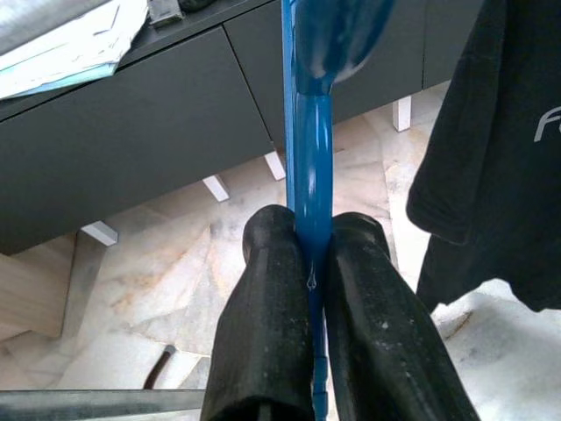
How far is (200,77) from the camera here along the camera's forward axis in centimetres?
66.1

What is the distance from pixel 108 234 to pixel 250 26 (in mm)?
830

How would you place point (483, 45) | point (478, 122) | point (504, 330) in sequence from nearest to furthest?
1. point (483, 45)
2. point (478, 122)
3. point (504, 330)

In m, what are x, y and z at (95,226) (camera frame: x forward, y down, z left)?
(1.084, 0.055, 0.580)

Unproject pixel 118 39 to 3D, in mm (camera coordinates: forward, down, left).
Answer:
(604, -290, 285)

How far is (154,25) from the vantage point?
2.031 ft

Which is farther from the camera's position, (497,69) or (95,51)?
(95,51)

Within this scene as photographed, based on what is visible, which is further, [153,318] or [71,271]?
[71,271]

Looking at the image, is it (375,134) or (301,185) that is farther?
(375,134)

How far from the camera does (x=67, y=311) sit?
1.096 metres

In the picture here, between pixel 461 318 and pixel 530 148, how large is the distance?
56.4 centimetres

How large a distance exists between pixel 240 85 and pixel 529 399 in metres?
0.780

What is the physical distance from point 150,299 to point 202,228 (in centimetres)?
25.4

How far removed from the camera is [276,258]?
0.073 metres

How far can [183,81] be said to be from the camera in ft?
2.163

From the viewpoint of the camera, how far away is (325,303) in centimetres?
8.6

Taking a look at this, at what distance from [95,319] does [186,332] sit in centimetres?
33.2

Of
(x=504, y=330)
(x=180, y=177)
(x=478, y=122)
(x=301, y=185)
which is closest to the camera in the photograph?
(x=301, y=185)

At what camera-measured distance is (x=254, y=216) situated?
99mm

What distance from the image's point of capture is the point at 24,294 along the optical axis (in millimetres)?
938

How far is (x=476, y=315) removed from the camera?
2.381 ft

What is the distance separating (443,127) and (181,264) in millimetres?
916

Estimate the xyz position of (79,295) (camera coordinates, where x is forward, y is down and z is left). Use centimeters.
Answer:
(112.1, 27.4, 65.4)
